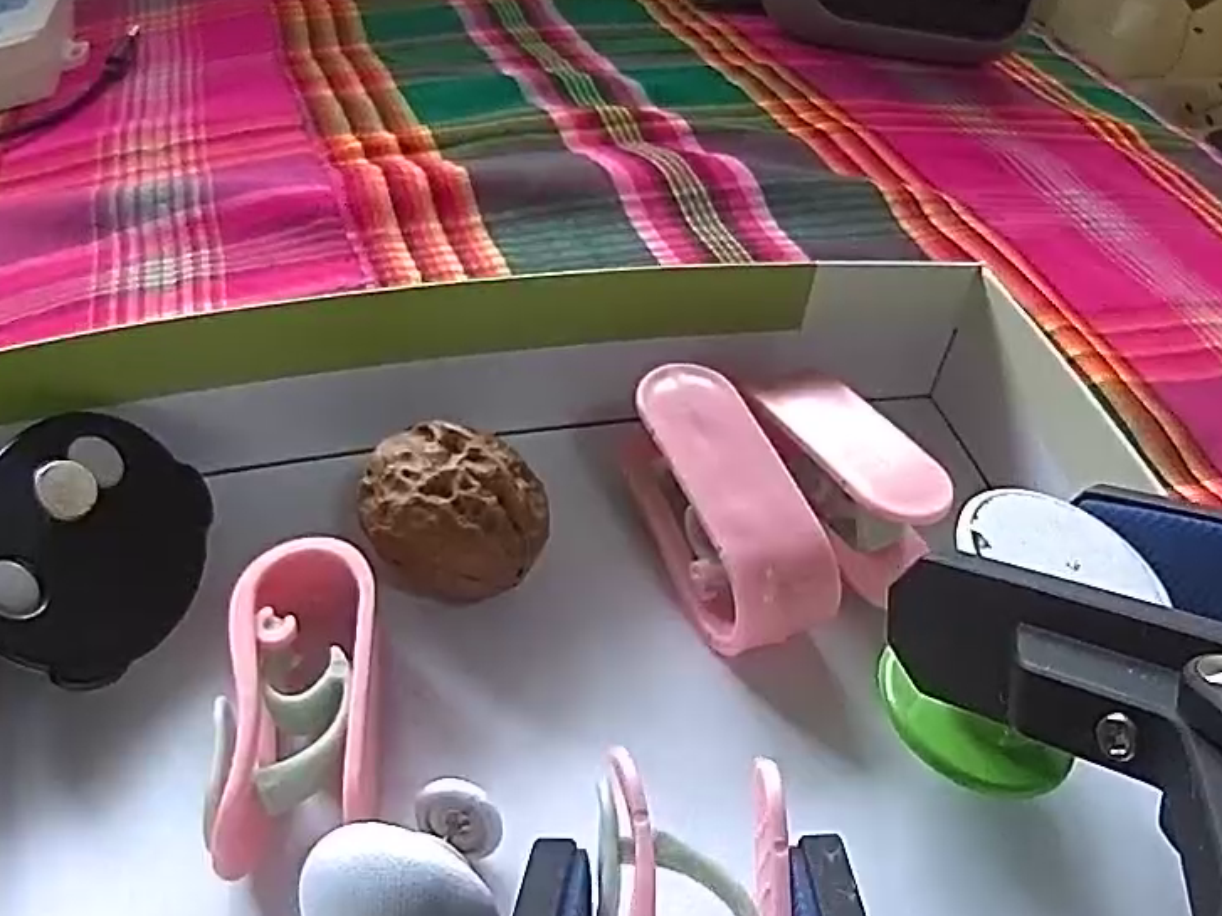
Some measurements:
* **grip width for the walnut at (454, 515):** 3.0 cm
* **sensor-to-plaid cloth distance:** 28.2 cm
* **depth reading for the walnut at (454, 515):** 14.9 cm
